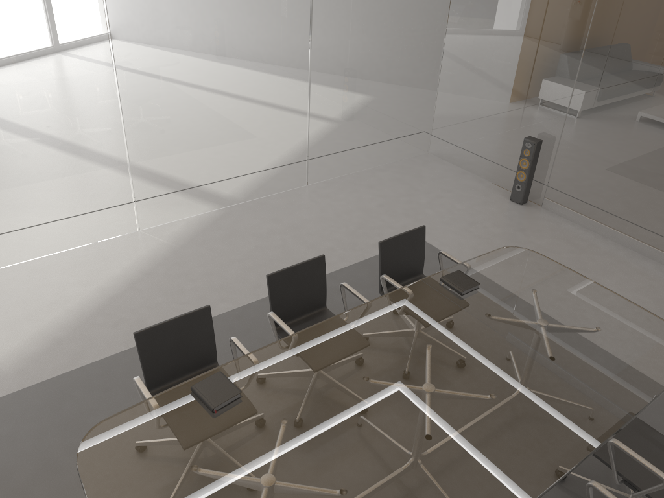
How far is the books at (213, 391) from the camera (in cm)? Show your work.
Edge pixels: (200, 403), (234, 383)
Actual span ≈ 17.9 cm
Apparent span = √((234 - 200)² + (403 - 383)²) = 39 px
Focal length ≈ 580 px
Depth = focal length · actual span / apparent span = 580 · 17.9 / 39 = 266.2 cm
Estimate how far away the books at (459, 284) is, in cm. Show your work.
Edge pixels: (440, 278), (479, 285)
Actual span ≈ 24.1 cm
Apparent span = √((479 - 440)² + (285 - 278)²) = 40 px
Depth = focal length · actual span / apparent span = 580 · 24.1 / 40 = 349.4 cm
